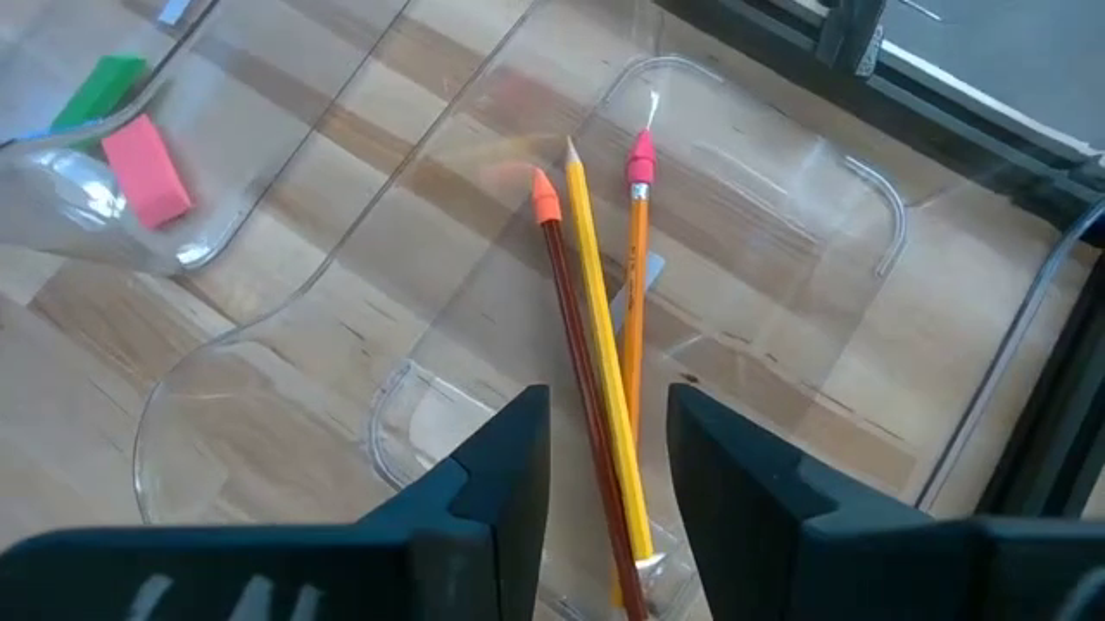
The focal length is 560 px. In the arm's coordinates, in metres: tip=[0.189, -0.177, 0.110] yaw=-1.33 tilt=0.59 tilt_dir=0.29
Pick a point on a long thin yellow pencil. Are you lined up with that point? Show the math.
Long thin yellow pencil: at (627, 468)
Spot straight below the gripper: (599, 428)
Gap right in the picture ≈ 0.010 m
Gap up in the picture ≈ -0.015 m
Picture right, in the arm's axes = (cos(yaw), sin(yaw)) = (cos(-1.33), sin(-1.33)) = (0.238, -0.971)
Picture up, in the arm's axes = (-sin(yaw), cos(yaw)) = (0.971, 0.238)
Move = gap right · picture right + gap up · picture up = 0.010 · (0.238, -0.971) + (-0.015) · (0.971, 0.238) = (-0.012, -0.013) m
New position = tip + move = (0.189, -0.177) + (-0.012, -0.013) = (0.177, -0.190) m
Length of the move = √((-0.012)² + (-0.013)²) = 0.018 m
Lined up (within 0.02 m)? 0.018 < 0.02, so yes
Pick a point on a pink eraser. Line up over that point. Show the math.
Pink eraser: at (156, 192)
Spot straight below the gripper: (599, 428)
Gap right in the picture ≈ -0.193 m
Gap up in the picture ≈ 0.101 m
Picture right, in the arm's axes = (cos(yaw), sin(yaw)) = (cos(-1.33), sin(-1.33)) = (0.238, -0.971)
Picture up, in the arm's axes = (-sin(yaw), cos(yaw)) = (0.971, 0.238)
Move = gap right · picture right + gap up · picture up = -0.193 · (0.238, -0.971) + 0.101 · (0.971, 0.238) = (0.052, 0.211) m
New position = tip + move = (0.189, -0.177) + (0.052, 0.211) = (0.241, 0.034) m
Length of the move = √(0.052² + 0.211²) = 0.217 m
Lined up already (within 0.02 m)? 0.217 ≥ 0.02, so no
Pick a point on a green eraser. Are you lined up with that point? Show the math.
Green eraser: at (121, 69)
Spot straight below the gripper: (599, 428)
Gap right in the picture ≈ -0.217 m
Gap up in the picture ≈ 0.159 m
Picture right, in the arm's axes = (cos(yaw), sin(yaw)) = (cos(-1.33), sin(-1.33)) = (0.238, -0.971)
Picture up, in the arm's axes = (-sin(yaw), cos(yaw)) = (0.971, 0.238)
Move = gap right · picture right + gap up · picture up = -0.217 · (0.238, -0.971) + 0.159 · (0.971, 0.238) = (0.103, 0.249) m
New position = tip + move = (0.189, -0.177) + (0.103, 0.249) = (0.292, 0.072) m
Length of the move = √(0.103² + 0.249²) = 0.269 m
Lined up (within 0.02 m)? 0.269 ≥ 0.02, so no
